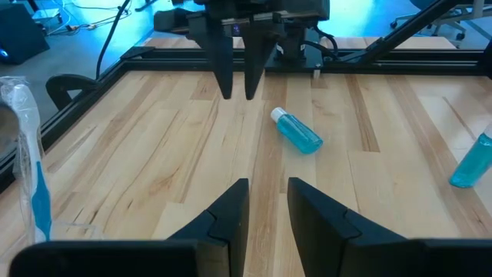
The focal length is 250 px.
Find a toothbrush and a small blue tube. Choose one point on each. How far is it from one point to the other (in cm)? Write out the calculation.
Toothbrush: at (24, 106), depth ≈ 15.7 cm
Small blue tube: at (301, 135), depth ≈ 33.9 cm
Difference across the image ≈ 21.6 cm
Depth difference = 33.9 - 15.7 = 18.2 cm
Total distance = sqrt(difference across the image^2 + depth difference^2) = sqrt(21.6^2 + 18.2^2) = 28.2 cm
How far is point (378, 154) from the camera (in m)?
0.330
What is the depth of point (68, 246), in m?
0.034
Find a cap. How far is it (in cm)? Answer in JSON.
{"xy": [277, 112], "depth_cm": 37.8}
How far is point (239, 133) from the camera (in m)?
0.380
